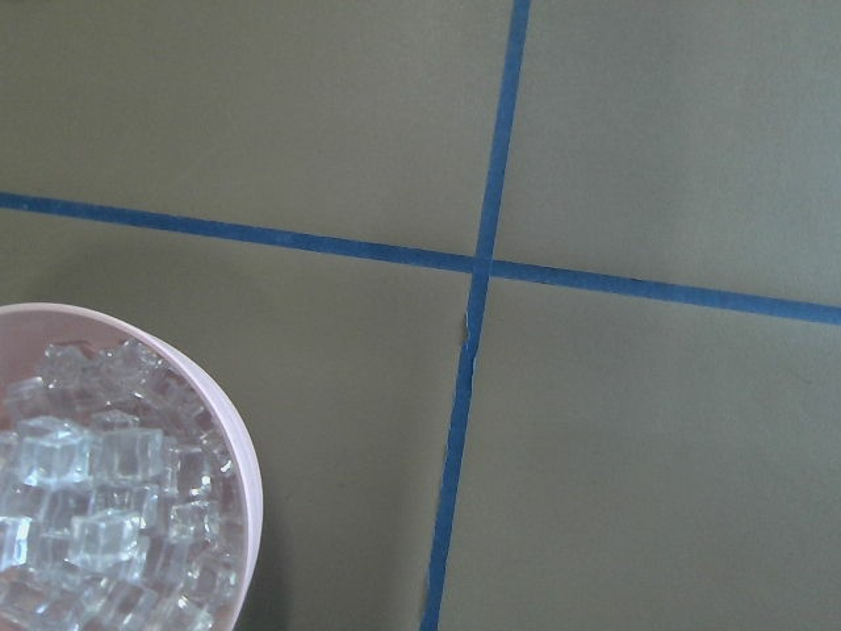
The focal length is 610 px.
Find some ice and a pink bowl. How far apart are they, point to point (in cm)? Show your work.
Ice: pixel (103, 542), depth ≈ 30.8 cm
Pink bowl: pixel (33, 325), depth ≈ 29.3 cm
Gap across the image ≈ 11.3 cm
Depth gap = 30.8 - 29.3 = 1.5 cm
Straight-line distance = sqrt(gap across the image^2 + depth gap^2) = sqrt(11.3^2 + 1.5^2) = 11.4 cm
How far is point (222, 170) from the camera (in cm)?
37.5
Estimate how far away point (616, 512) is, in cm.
34.6
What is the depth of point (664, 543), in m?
0.343
